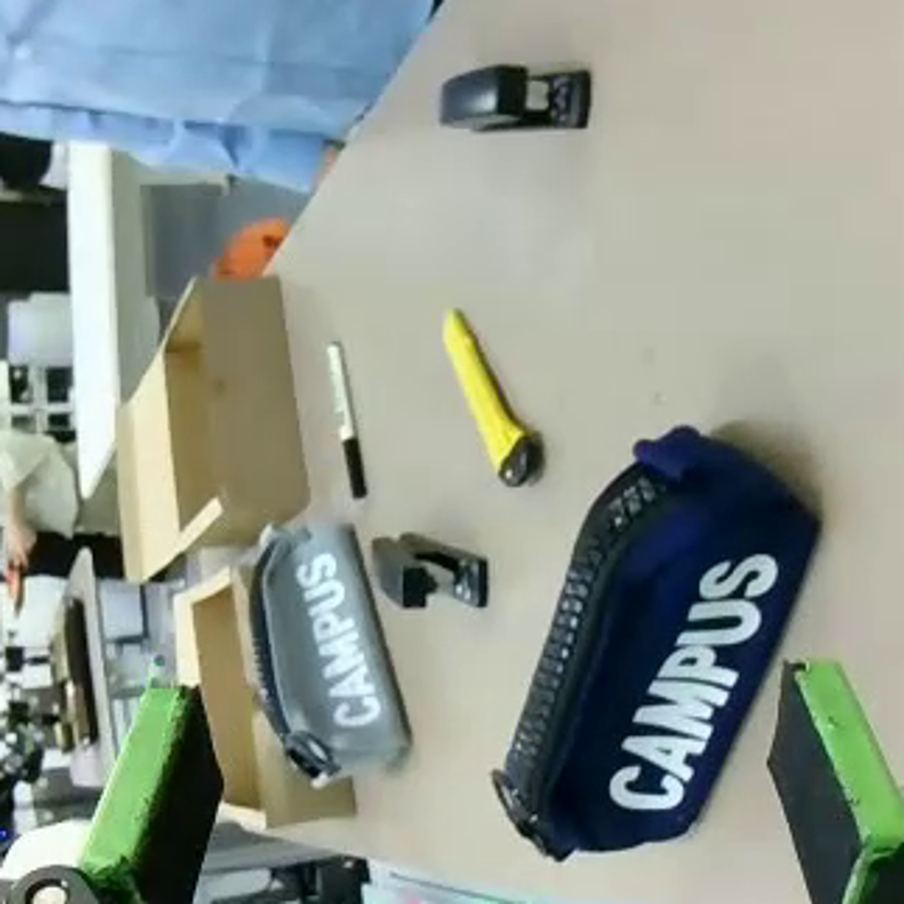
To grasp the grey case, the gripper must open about ten centimetres.
